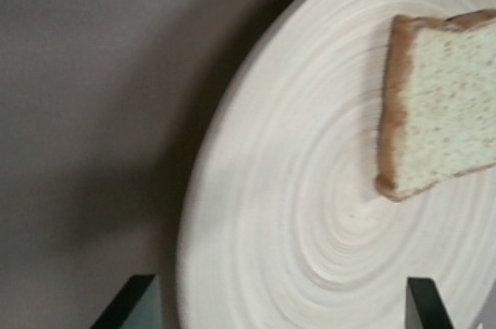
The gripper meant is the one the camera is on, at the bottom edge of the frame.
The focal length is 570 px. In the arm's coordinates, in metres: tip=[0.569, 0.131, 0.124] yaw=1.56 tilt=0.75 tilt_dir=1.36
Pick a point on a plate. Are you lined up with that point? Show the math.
Plate: at (327, 232)
Spot straight below the gripper: (103, 201)
Error right in the picture ≈ 0.129 m
Error up in the picture ≈ -0.054 m
Picture right, in the arm's axes = (cos(yaw), sin(yaw)) = (cos(1.56), sin(1.56)) = (0.011, 1.000)
Picture up, in the arm's axes = (-sin(yaw), cos(yaw)) = (-1.000, 0.011)
Move = error right · picture right + error up · picture up = 0.129 · (0.011, 1.000) + (-0.054) · (-1.000, 0.011) = (0.055, 0.128) m
Goal = tip + move = (0.569, 0.131) + (0.055, 0.128) = (0.624, 0.259) m
Length of the move = √(0.055² + 0.128²) = 0.139 m
Lined up (within 0.02 m)? 0.139 ≥ 0.02, so no
